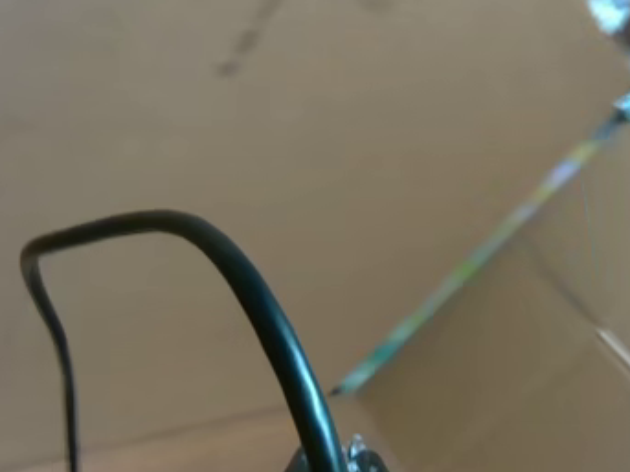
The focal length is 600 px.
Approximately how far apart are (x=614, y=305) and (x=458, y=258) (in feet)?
0.824

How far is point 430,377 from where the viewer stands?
108.5 centimetres

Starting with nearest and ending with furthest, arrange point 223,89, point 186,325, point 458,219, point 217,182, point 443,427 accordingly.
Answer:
point 223,89, point 217,182, point 186,325, point 458,219, point 443,427

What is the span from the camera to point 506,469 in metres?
0.979

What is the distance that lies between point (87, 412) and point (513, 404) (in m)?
0.670

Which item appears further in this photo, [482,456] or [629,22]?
[482,456]

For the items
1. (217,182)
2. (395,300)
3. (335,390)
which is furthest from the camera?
(335,390)

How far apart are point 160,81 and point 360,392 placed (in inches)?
34.69

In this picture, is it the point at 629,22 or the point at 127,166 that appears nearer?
the point at 127,166

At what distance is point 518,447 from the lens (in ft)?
3.178

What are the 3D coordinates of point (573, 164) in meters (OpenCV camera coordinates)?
(0.419, -0.116, 0.947)

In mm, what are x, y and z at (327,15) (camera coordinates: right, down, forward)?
(11, -170, 469)

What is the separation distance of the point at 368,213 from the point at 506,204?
0.320 meters

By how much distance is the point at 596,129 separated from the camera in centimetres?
91.3

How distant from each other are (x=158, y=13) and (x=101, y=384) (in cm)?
42.9

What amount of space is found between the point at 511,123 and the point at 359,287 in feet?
0.992

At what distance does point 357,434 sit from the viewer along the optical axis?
3.564 feet

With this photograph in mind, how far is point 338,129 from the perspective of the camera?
1.882 feet

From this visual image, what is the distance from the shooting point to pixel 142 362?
676 millimetres

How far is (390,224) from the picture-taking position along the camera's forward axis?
766mm

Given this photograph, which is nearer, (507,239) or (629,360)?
(629,360)

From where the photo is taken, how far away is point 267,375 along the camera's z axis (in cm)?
89.6

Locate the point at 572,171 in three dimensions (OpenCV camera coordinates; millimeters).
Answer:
(417, -104, 949)
